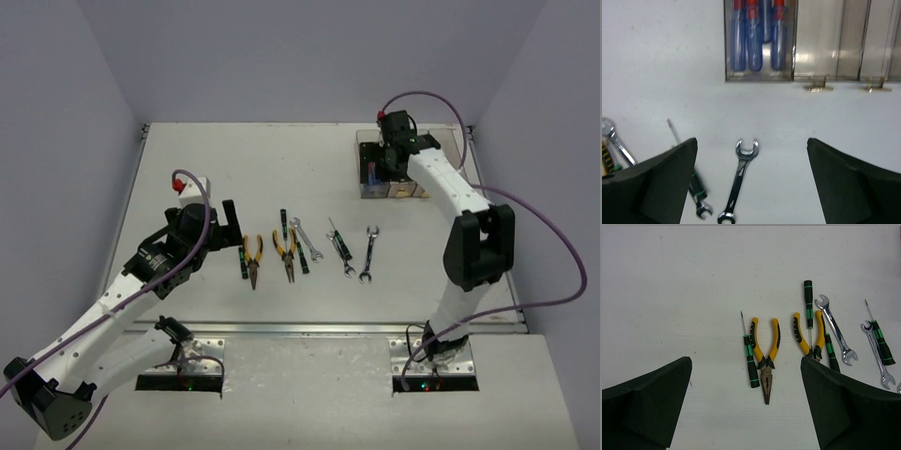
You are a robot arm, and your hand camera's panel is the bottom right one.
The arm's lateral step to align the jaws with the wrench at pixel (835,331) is 17.4 cm right.
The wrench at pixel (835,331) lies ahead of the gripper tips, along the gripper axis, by 16.5 cm.
